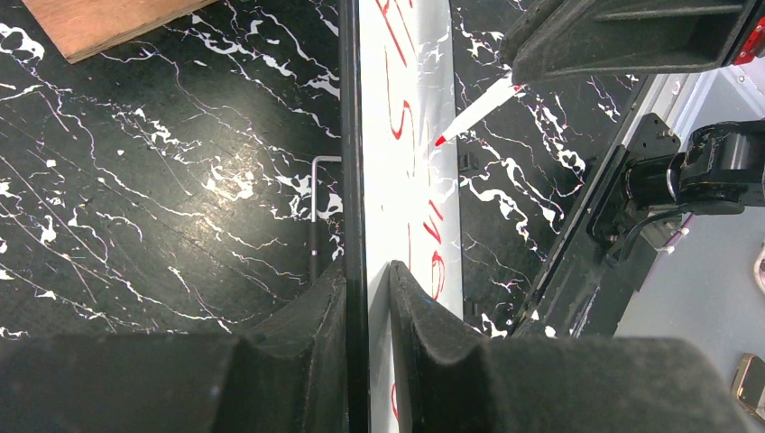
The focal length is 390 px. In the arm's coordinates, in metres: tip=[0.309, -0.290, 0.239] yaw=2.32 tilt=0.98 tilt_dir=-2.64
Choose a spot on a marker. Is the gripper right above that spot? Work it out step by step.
Marker: pixel (502, 89)
Where the gripper would land: (289, 252)
Offset right in the image ≈ 0.063 m
Offset up in the image ≈ 0.078 m
Image right, in the arm's axes = (cos(yaw), sin(yaw)) = (cos(2.32), sin(2.32)) = (-0.681, 0.732)
Image up, in the arm's axes = (-sin(yaw), cos(yaw)) = (-0.732, -0.681)
Move = offset right · image right + offset up · image up = 0.063 · (-0.681, 0.732) + 0.078 · (-0.732, -0.681) = (-0.100, -0.007) m
Target = tip + move = (0.309, -0.290) + (-0.100, -0.007) = (0.209, -0.297) m
Length of the move = √((-0.100)² + (-0.007)²) = 0.100 m
Lined up (within 0.02 m)? 0.100 ≥ 0.02, so no
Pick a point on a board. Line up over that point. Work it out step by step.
Board: pixel (86, 24)
Where the gripper would land: (289, 252)
Offset right in the image ≈ -0.161 m
Offset up in the image ≈ 0.179 m
Image right, in the arm's axes = (cos(yaw), sin(yaw)) = (cos(2.32), sin(2.32)) = (-0.681, 0.732)
Image up, in the arm's axes = (-sin(yaw), cos(yaw)) = (-0.732, -0.681)
Move = offset right · image right + offset up · image up = -0.161 · (-0.681, 0.732) + 0.179 · (-0.732, -0.681) = (-0.021, -0.240) m
Target = tip + move = (0.309, -0.290) + (-0.021, -0.240) = (0.288, -0.530) m
Length of the move = √((-0.021)² + (-0.240)²) = 0.241 m
Already lined up (within 0.02 m)? 0.241 ≥ 0.02, so no
